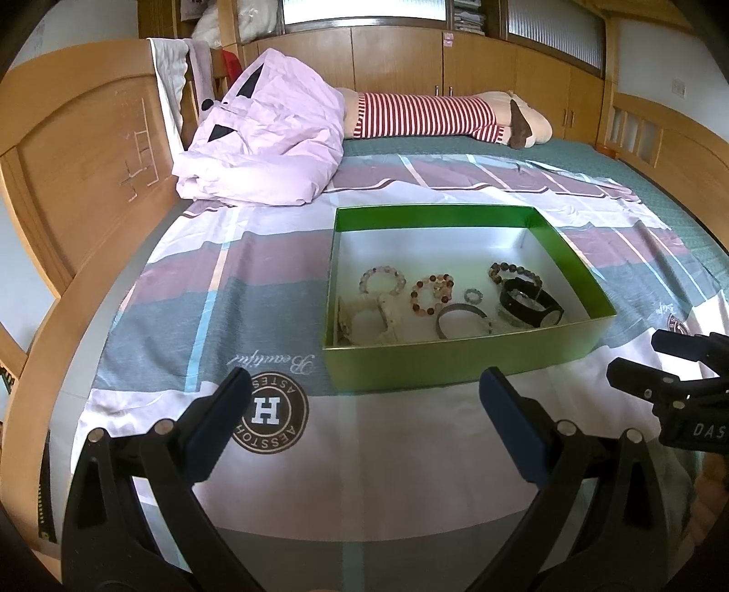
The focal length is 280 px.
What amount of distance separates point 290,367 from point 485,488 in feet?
0.69

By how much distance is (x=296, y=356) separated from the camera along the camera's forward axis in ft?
0.89

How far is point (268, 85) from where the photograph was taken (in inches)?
21.19

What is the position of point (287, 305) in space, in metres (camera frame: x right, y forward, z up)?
(-0.091, 0.322, -0.019)

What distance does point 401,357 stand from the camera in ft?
0.66

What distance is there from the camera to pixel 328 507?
164 mm

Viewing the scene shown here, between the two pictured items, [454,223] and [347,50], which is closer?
[454,223]

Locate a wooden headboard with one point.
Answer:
(82,182)

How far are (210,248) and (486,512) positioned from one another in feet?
1.68

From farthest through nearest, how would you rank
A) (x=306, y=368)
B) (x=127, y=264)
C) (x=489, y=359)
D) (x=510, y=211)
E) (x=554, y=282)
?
(x=127, y=264)
(x=510, y=211)
(x=554, y=282)
(x=306, y=368)
(x=489, y=359)

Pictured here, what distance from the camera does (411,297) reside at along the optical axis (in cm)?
31.9

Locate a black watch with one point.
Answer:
(531, 305)

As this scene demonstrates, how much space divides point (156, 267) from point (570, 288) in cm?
63.5

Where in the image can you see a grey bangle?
(460, 319)

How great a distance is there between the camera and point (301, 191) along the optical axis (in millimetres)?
475

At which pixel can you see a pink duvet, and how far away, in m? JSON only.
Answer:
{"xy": [269, 150], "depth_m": 0.518}

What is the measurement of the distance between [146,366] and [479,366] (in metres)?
0.36

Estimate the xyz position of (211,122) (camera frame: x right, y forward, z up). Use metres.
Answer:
(-0.338, 0.470, 0.370)

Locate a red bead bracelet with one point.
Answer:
(431,294)

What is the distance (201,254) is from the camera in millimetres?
413

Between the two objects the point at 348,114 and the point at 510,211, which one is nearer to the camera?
the point at 510,211

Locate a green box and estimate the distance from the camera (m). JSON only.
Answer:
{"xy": [456, 360], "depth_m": 0.208}

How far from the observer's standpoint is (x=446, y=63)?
0.88 meters
